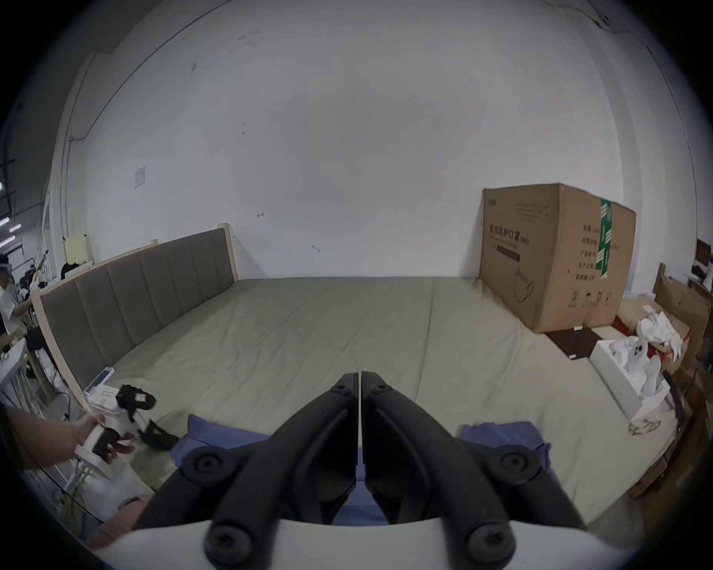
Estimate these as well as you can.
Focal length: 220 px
### The point at (530,244) is how far from the camera?
0.610 metres.

### depth from camera for the point at (394,250)
1.155 metres.

### Which is further into the scene, the point at (287,250) or the point at (477,376)?
The point at (287,250).

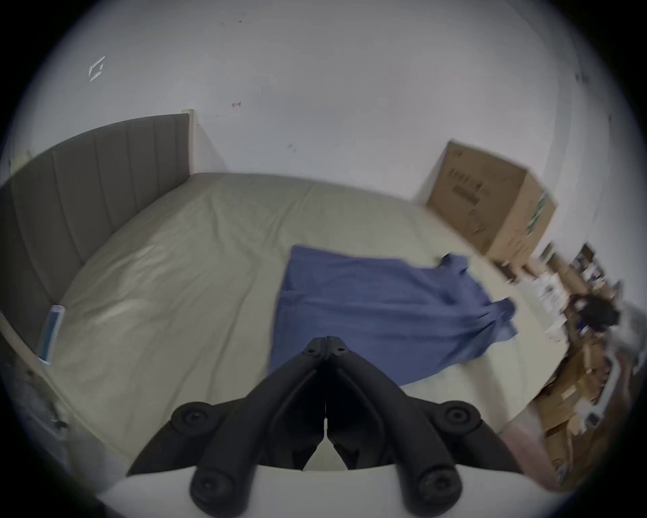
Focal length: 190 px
### The point at (448,300) is how far from the camera?
0.396 metres.

### depth from camera for the point at (366,253)
0.504 metres.

### Which is further into the scene, the point at (197,175) or the point at (228,333)?
The point at (197,175).

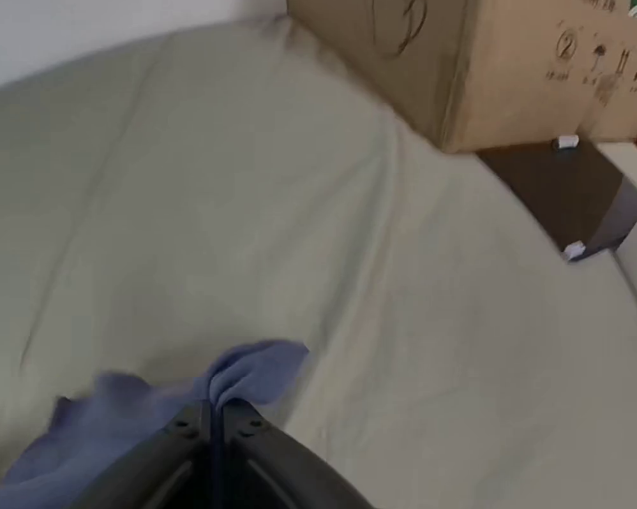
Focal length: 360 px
### The point at (120,391) is how far from the camera?
0.192 metres.

### depth from camera for the point at (59,104)
0.440 metres.

### Which is further into the scene, the point at (138,127) or the point at (149,62)?
The point at (149,62).

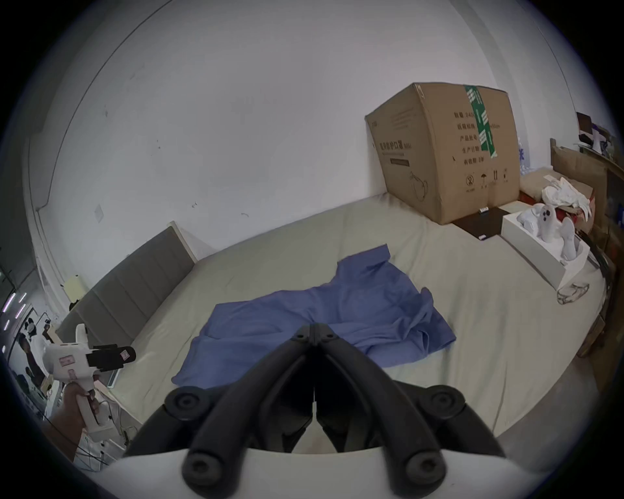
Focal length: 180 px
### The point at (287,300) is how far from the camera?
0.478 metres.

### depth from camera for the point at (162,184)
1.036 metres.

### Which is further into the scene, the point at (187,199) or the point at (156,257)?
The point at (187,199).

